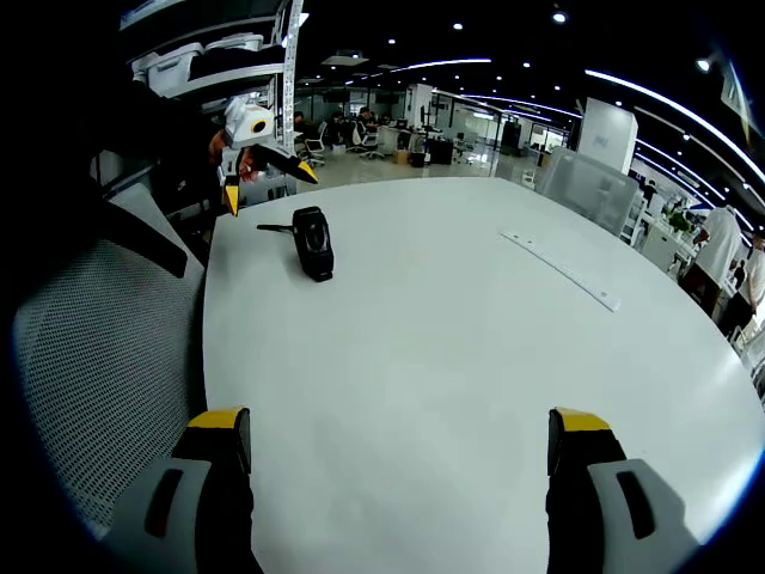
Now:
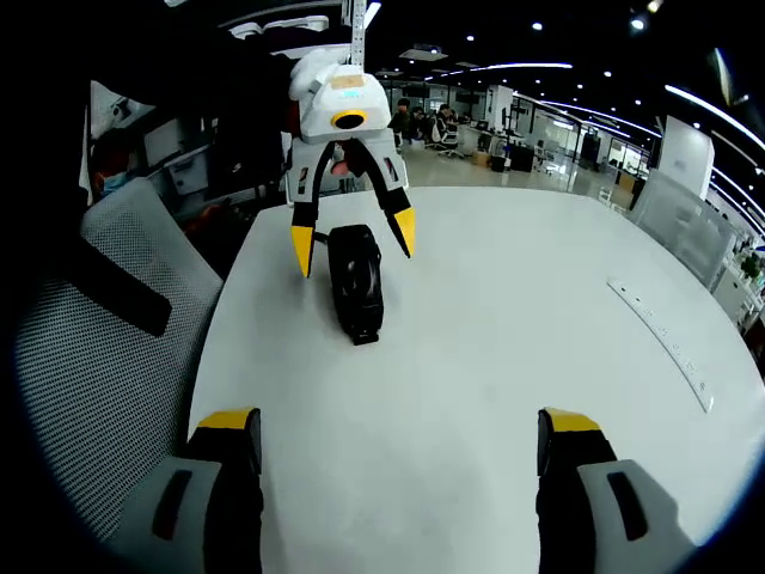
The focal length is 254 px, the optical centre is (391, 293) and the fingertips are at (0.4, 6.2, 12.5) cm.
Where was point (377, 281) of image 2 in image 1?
[328, 239]
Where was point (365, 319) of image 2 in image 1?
[322, 264]
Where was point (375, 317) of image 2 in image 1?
[329, 262]
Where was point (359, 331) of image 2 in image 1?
[319, 272]
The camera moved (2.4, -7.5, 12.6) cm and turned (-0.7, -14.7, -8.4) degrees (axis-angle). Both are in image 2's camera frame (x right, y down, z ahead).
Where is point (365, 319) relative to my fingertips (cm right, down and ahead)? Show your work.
Match in image 1: (322, 264)
Lens distortion: small
With the camera's turn undone = (322, 264) rotated by (0.7, 14.7, 8.4) degrees = (394, 257)
Shift in y = 257 - 319 = -62 px
Pixels from centre = 257 - 293 = -36 px
Depth = (focal length * move down - pixels from centre * move ahead) / shift = (254 * (-7.5) - (-36) * 12.6) / (-62) = (-1905 - (-453.6)) / (-62) = -1451.4 / (-62) = 23.4 cm
Right of the camera = (x - centre x) * depth / focal length = (365 - 391) * 23.4 / 254 = -2.4 cm
Down from the camera = (y - centre y) * depth / focal length = (319 - 293) * 23.4 / 254 = 2.4 cm
Offset = (right, down, depth) - fingertips = (-2.4, 2.4, 23.4) - (0.4, 6.2, 12.5) = (-2.8, -3.8, 10.9) cm
Between the fingers? no
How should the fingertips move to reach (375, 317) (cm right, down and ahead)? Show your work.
Match in image 1: (329, 262)
Lens distortion: small
With the camera's turn undone = (329, 262) rotated by (0.7, 14.7, 8.4) degrees = (400, 256)
Shift in y = 256 - 317 = -61 px
Pixels from centre = 256 - 293 = -37 px
Depth = (focal length * move down - pixels from centre * move ahead) / shift = (254 * (-7.5) - (-37) * 12.6) / (-61) = (-1905 - (-466.2)) / (-61) = -1438.8 / (-61) = 23.6 cm
Right of the camera = (x - centre x) * depth / focal length = (375 - 391) * 23.6 / 254 = -1.5 cm
Down from the camera = (y - centre y) * depth / focal length = (317 - 293) * 23.6 / 254 = 2.2 cm
Offset = (right, down, depth) - fingertips = (-1.5, 2.2, 23.6) - (0.4, 6.2, 12.5) = (-1.9, -4.0, 11.1) cm
Between the fingers? no
